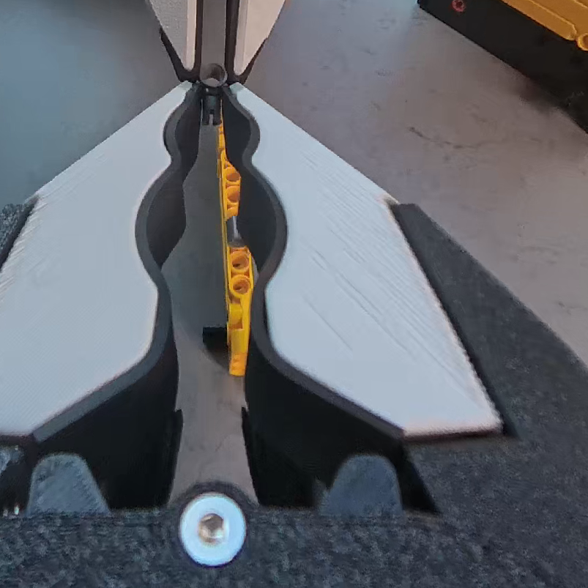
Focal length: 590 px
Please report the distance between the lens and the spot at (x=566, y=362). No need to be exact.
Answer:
Around 8 cm
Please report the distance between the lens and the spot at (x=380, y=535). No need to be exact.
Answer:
Around 6 cm
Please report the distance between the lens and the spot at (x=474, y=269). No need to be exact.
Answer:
Around 9 cm
